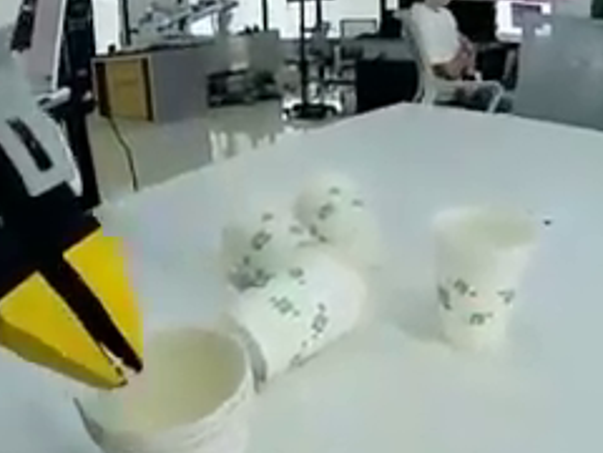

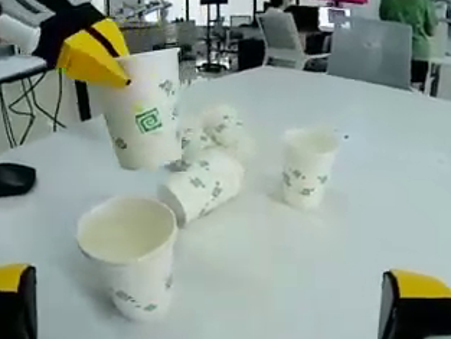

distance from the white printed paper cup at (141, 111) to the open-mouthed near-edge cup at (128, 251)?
9.6 cm

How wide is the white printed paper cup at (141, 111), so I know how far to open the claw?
5.4 cm

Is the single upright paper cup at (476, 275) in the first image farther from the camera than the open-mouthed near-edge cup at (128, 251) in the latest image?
Yes

